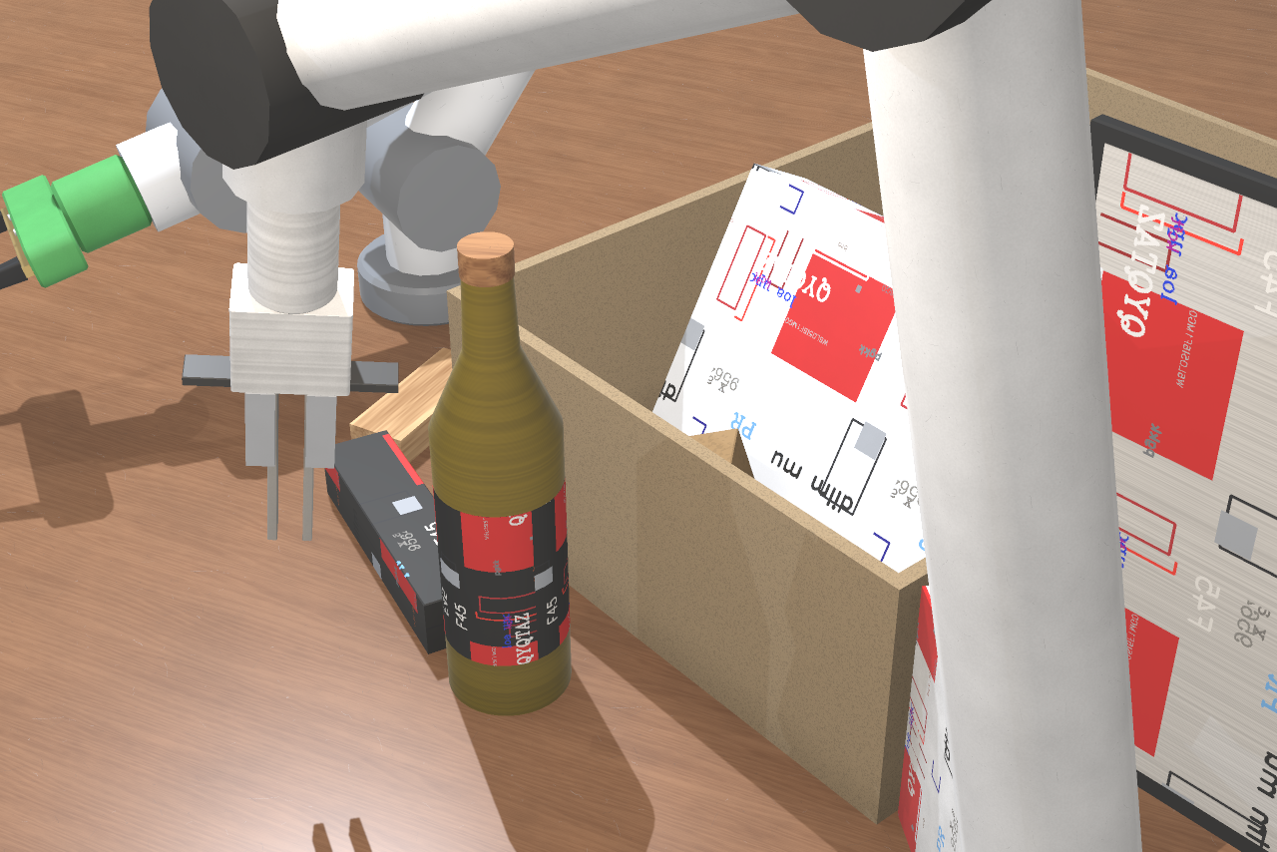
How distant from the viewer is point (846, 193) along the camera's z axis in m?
1.405

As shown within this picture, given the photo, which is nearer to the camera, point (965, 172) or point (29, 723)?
point (965, 172)

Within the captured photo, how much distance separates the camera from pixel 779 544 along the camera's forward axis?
39.67 inches

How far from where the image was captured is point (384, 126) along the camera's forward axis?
4.776 ft

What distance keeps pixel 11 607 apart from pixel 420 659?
0.906 ft

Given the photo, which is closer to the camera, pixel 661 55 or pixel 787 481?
pixel 787 481

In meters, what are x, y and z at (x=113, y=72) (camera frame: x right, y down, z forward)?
(-0.544, -0.366, 1.908)

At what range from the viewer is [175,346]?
1.461 meters

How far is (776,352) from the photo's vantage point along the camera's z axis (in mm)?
1233

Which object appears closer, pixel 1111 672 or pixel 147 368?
pixel 1111 672

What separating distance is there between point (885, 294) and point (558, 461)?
26.9 cm

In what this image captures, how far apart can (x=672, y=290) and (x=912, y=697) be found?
0.433m

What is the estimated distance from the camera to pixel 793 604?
1019mm

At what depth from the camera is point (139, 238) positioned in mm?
1609

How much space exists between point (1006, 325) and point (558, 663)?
589 mm

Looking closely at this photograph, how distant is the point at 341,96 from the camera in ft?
2.525

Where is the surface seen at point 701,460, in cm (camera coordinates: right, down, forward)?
(3.6, 1.9, 103.7)
